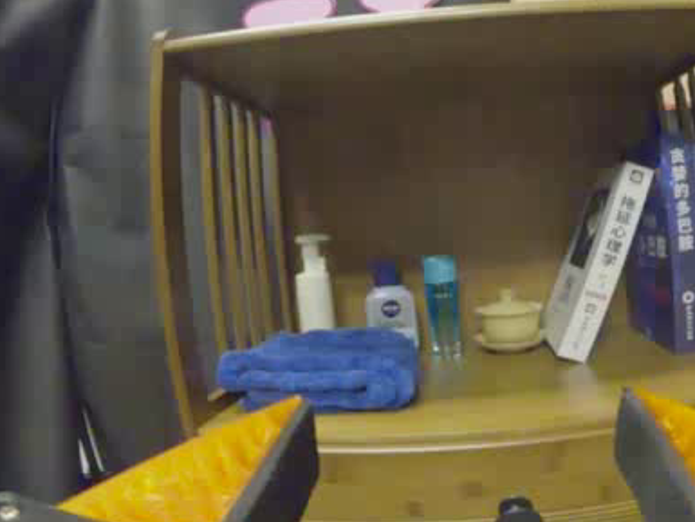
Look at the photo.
Depth comparison between the surface at (x=24, y=333) and the little lidded cup seen at (x=509, y=320): which is farther?
The more distant is the surface at (x=24, y=333).
Which one is closer to the lens, the white pump bottle seen at (x=315, y=284) or the countertop seen at (x=562, y=392), in this image?
The countertop is closest.
Which is at a greater distance from the camera, the dark round knob seen at (x=518, y=521) or the small blue-capped bottle seen at (x=390, y=300)?
the small blue-capped bottle
